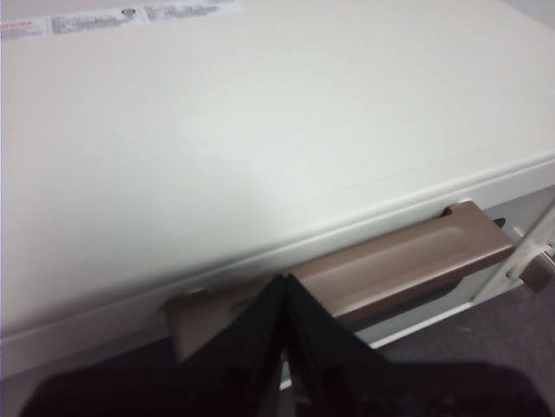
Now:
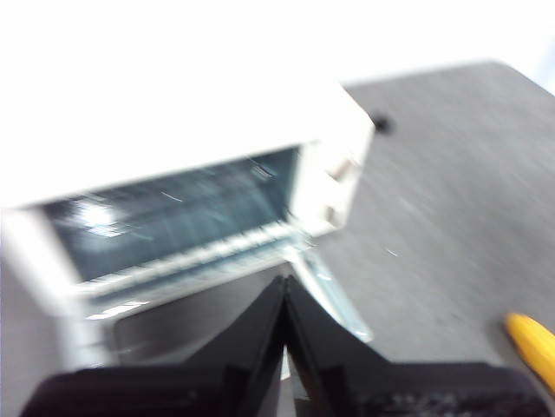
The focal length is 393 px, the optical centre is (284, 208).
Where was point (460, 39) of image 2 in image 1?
out of view
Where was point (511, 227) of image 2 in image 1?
out of view
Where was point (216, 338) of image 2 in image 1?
on the gripper
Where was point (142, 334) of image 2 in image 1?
out of view
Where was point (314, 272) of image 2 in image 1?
hidden
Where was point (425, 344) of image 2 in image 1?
out of view
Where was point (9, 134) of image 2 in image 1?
out of view
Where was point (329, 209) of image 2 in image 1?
[535, 264]
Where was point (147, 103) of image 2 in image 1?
[237, 79]
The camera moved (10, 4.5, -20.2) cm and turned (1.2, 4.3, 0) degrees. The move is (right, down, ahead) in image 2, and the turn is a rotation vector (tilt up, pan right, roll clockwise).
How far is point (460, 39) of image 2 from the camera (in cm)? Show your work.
Same point in image 1: out of view, so can't triangulate
Estimated depth ≈ 93.1 cm
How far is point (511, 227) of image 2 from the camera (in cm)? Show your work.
Same point in image 1: out of view, so can't triangulate
Estimated depth ≈ 62.8 cm
